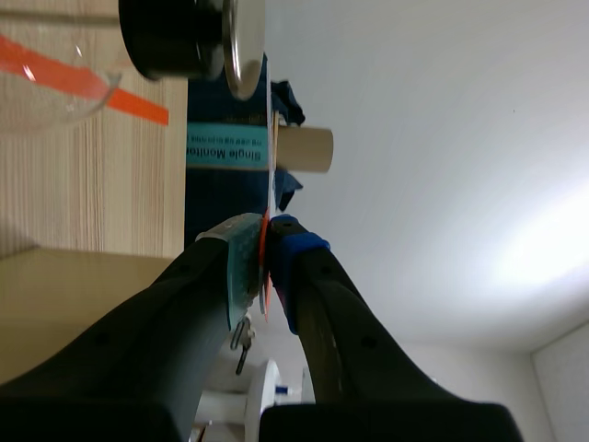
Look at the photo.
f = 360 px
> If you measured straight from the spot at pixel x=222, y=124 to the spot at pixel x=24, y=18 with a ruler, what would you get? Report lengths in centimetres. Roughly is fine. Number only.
44
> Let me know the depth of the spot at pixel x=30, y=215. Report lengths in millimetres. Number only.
234
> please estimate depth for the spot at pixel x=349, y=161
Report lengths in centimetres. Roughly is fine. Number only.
121
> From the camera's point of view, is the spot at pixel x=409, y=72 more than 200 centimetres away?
no
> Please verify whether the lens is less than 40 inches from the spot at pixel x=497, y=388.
no
